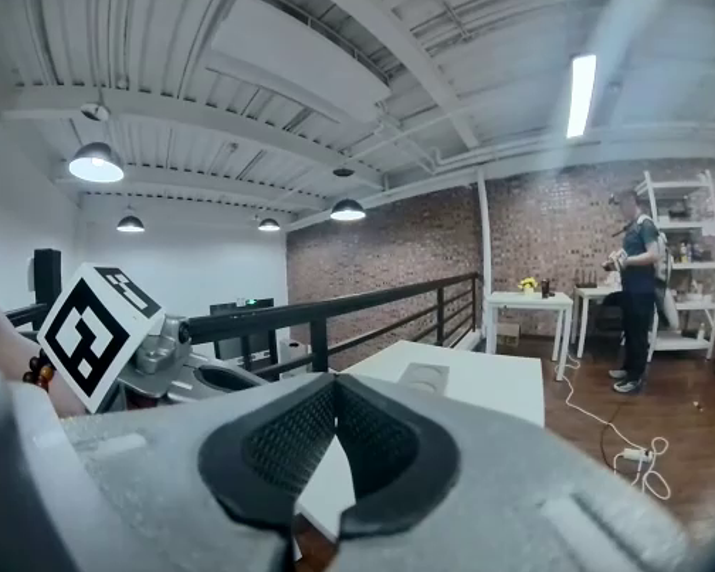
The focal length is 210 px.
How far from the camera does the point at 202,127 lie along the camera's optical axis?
4.581 ft

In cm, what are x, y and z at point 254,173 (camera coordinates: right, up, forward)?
(-167.8, 183.2, 300.4)

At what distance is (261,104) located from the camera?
1549mm

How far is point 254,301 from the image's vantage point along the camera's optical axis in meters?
4.92

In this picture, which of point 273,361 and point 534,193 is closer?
point 534,193

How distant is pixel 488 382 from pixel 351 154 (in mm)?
3050

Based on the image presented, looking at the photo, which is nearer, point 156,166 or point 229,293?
point 156,166

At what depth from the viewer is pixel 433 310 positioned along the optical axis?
1638 millimetres

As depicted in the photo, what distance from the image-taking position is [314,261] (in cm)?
492.2

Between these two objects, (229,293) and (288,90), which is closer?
(288,90)

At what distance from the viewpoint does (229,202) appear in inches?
160.55

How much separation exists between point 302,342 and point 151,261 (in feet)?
12.93

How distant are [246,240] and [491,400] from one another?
526.0 cm

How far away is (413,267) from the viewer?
3.37 metres

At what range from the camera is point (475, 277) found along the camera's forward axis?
269.1cm

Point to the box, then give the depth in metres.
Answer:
(429, 382), 0.470 metres

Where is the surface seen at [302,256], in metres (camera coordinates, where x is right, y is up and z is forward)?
(-1.357, 0.735, 5.179)

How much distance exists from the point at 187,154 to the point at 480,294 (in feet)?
14.57
